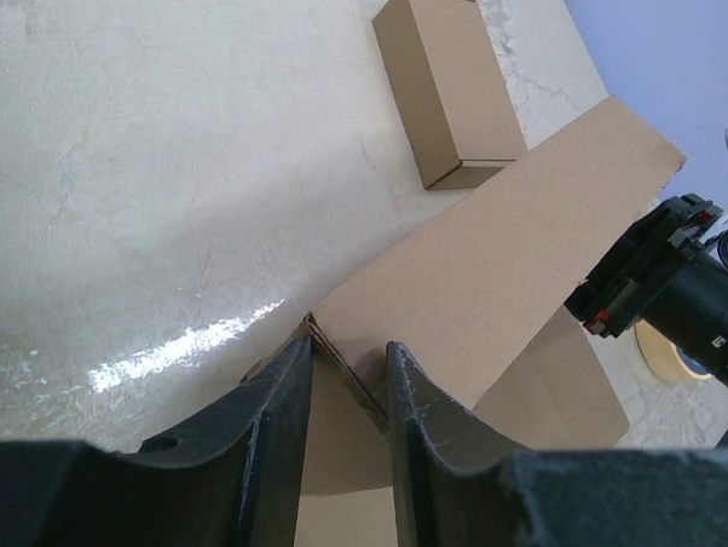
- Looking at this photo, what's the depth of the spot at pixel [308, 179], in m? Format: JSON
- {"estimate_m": 0.370}
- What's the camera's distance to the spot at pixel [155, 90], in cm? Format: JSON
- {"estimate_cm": 32.8}
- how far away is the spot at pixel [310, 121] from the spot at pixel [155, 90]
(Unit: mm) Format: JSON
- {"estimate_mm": 116}
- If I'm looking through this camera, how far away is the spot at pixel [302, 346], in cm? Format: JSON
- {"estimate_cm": 13.6}
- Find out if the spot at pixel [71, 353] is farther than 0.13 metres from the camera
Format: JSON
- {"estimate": true}
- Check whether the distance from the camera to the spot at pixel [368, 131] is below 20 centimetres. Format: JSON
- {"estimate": false}
